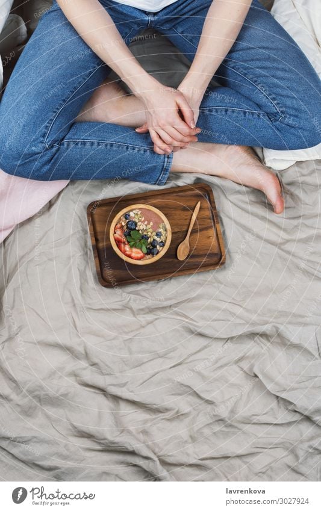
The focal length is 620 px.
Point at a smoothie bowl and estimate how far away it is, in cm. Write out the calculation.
Pixel: (140, 234)
Edges: (110, 227), (170, 241)
Size in pixels = √((170 − 110)² + (241 − 227)²) = 62 px
Actual size ≈ 13.9 cm
Distance = focal length × actual size ÷ size in pixels = 620 × 13.9 ÷ 62 = 139.0 cm
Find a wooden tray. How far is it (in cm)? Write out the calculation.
Pixel: (179, 225)
Edges: (93, 248), (218, 224)
Size in pixels = √((218 − 93)² + (248 − 224)²) = 127 px
Actual size ≈ 29.3 cm
Distance = focal length × actual size ÷ size in pixels = 620 × 29.3 ÷ 127 = 143.0 cm
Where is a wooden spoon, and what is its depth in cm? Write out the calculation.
Pixel: (185, 242)
Edges: (179, 260), (199, 201)
Size in pixels = √((199 − 179)² + (260 − 201)²) = 62 px
Actual size ≈ 14.0 cm
Distance = focal length × actual size ÷ size in pixels = 620 × 14.0 ÷ 62 = 140.0 cm
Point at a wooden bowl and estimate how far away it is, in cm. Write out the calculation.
Pixel: (141, 260)
Edges: (114, 217), (166, 251)
Size in pixels = √((166 − 114)² + (251 − 217)²) = 62 px
Actual size ≈ 14.0 cm
Distance = focal length × actual size ÷ size in pixels = 620 × 14.0 ÷ 62 = 140.0 cm
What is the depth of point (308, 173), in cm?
144.4
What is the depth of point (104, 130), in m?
1.355
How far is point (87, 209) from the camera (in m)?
1.406
